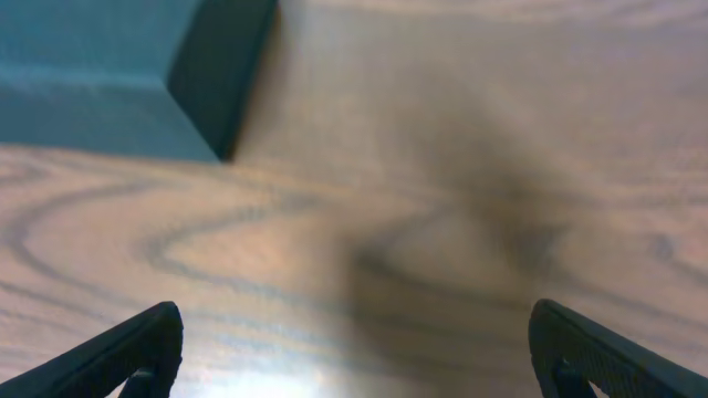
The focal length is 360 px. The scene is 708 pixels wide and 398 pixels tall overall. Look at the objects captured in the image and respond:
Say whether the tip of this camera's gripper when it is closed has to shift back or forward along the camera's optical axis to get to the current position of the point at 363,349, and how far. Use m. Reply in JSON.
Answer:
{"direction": "forward", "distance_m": 0.100}

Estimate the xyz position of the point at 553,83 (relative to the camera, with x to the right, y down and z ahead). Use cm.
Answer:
(15.0, -8.4, 26.3)

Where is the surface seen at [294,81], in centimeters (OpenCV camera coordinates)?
(-4.3, -8.9, 27.4)

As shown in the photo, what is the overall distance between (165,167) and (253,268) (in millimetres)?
99

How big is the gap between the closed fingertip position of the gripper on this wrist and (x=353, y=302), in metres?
0.113

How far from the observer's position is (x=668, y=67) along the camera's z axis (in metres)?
0.265

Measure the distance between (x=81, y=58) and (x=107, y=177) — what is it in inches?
3.67

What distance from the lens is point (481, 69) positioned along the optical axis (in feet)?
0.892

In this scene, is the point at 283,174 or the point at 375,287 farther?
the point at 283,174

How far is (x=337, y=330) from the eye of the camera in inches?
7.85

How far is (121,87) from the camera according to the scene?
17.6cm

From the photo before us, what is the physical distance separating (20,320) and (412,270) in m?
0.231

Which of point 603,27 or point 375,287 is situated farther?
point 603,27

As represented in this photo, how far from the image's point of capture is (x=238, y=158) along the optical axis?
24.8cm

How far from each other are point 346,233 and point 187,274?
0.099 m

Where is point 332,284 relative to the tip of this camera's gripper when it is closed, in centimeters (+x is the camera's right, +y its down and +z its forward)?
(-1.0, 1.6, 11.5)

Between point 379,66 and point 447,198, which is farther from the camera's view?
point 379,66

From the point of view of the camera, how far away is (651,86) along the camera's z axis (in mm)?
259

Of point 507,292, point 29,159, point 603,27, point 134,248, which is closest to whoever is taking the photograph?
point 507,292

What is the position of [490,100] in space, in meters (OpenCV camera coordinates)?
(0.102, -0.071, 0.260)

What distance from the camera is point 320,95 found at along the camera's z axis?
268mm

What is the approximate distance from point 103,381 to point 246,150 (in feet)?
0.638

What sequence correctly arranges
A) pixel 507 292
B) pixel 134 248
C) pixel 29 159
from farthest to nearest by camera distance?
pixel 29 159, pixel 134 248, pixel 507 292

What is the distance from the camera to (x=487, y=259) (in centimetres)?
21.2

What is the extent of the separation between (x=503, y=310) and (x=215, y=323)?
0.535ft

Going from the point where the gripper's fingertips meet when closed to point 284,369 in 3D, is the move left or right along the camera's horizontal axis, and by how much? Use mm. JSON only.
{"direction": "left", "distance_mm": 35}

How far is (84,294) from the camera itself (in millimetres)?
213
